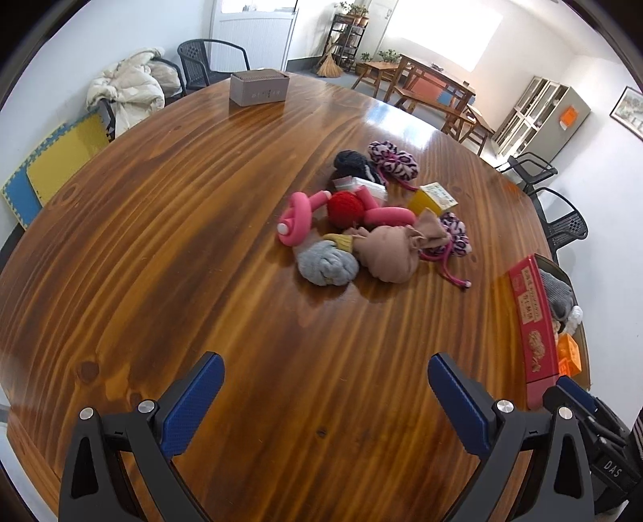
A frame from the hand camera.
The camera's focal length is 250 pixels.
spatial distance the yellow carton at (432,196) to the red ball at (347,211):
13.0 centimeters
width of the red ball in scene:
4.1 centimeters
distant one of the red ball, the yellow carton at (432,196):
The yellow carton
